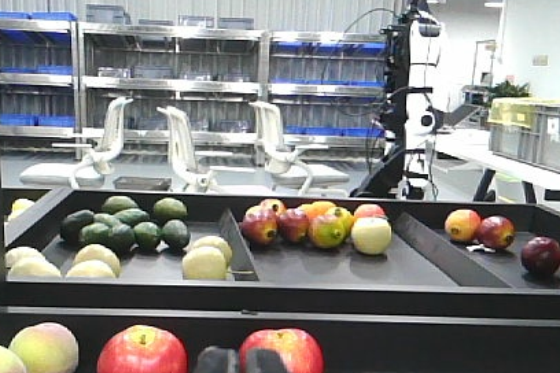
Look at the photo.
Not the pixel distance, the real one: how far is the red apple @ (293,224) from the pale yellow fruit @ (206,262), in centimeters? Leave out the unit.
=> 39.5
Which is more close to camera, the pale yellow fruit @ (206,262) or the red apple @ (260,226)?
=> pale yellow fruit
